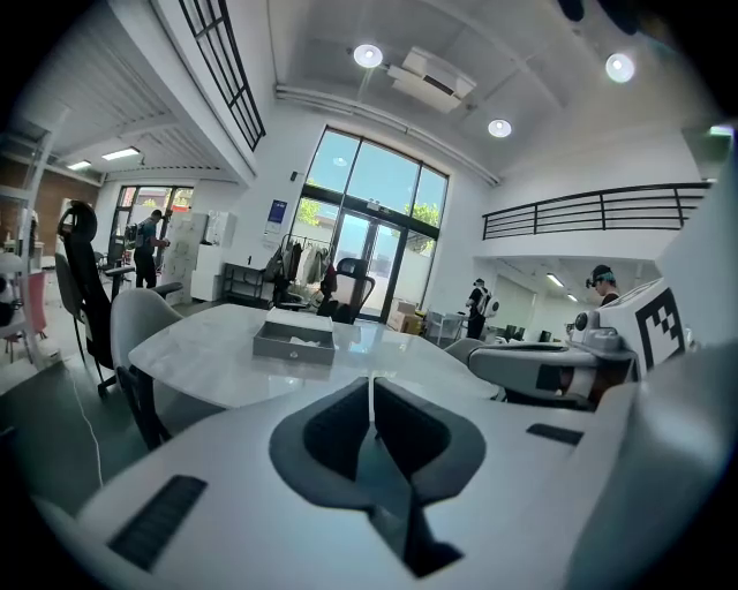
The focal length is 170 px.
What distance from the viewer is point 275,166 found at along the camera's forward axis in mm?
2838

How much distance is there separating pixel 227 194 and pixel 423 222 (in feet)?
14.716

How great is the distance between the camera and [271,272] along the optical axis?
9.620 ft

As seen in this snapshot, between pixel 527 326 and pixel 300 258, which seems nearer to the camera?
pixel 300 258

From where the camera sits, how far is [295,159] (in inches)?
116.16

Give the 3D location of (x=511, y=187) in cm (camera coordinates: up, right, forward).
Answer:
(293.8, 386.8, 348.1)

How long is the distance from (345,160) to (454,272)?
3851 mm

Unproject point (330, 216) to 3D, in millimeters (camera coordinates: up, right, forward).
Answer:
(1742, -850, 3583)

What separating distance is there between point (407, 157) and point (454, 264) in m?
3.069

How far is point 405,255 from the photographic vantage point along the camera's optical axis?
414.5cm

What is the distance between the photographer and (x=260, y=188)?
2.829m

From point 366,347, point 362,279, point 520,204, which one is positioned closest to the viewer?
point 366,347

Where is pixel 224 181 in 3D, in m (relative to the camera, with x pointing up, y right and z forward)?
(2.338, -2.970, 2.565)

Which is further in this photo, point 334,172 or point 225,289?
point 334,172

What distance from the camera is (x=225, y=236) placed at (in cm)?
259.4

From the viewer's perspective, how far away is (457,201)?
4.001 m

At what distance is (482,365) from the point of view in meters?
0.125

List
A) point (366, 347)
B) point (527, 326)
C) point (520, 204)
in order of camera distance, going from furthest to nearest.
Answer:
point (527, 326) → point (520, 204) → point (366, 347)

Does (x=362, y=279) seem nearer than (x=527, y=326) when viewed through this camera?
Yes

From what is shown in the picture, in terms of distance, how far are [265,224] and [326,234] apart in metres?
1.277

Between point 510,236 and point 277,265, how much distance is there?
531.8 centimetres

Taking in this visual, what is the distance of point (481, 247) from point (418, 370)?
5005 mm

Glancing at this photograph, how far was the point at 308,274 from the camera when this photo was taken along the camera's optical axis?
312.8 cm
